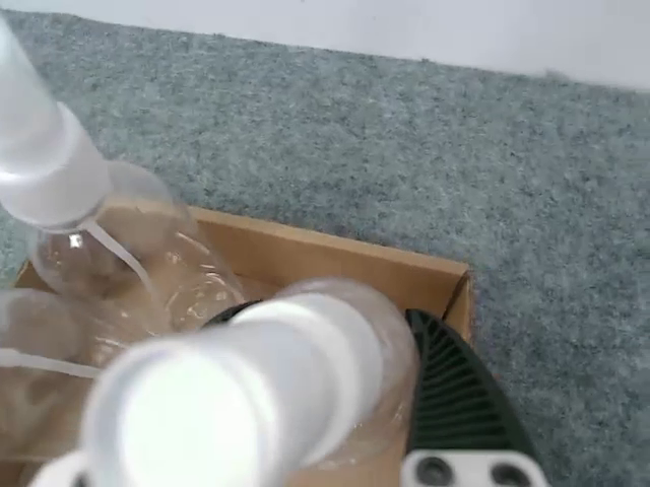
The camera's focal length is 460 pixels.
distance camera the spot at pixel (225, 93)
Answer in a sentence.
It's 27.5 cm away.
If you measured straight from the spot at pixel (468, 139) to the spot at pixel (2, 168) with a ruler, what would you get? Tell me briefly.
Approximately 21.1 cm.
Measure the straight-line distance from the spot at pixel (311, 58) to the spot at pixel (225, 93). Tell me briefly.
Estimated: 5.6 cm.
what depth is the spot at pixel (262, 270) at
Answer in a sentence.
The depth is 19.6 cm.
